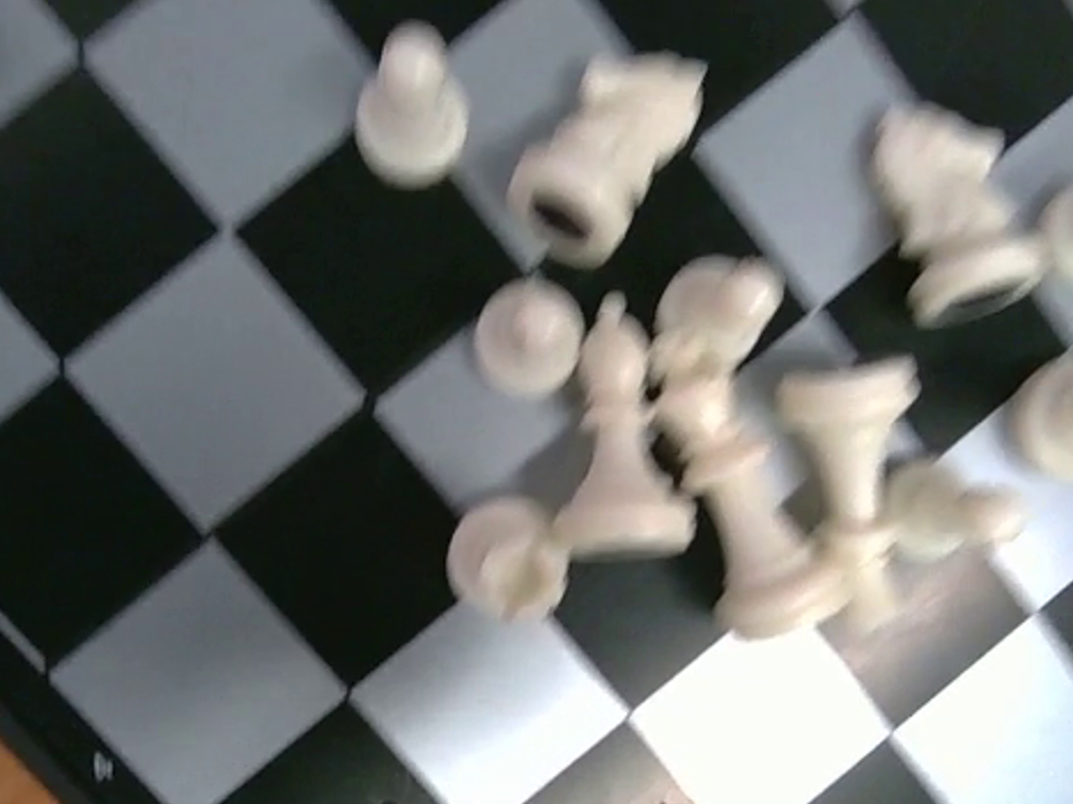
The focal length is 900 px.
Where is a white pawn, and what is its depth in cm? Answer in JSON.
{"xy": [412, 106], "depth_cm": 11.9}
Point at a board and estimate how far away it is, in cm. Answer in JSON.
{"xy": [150, 428], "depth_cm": 13.5}
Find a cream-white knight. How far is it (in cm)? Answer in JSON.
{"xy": [580, 187], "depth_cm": 12.2}
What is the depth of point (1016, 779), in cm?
15.3
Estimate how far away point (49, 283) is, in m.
0.13
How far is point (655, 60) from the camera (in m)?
0.14
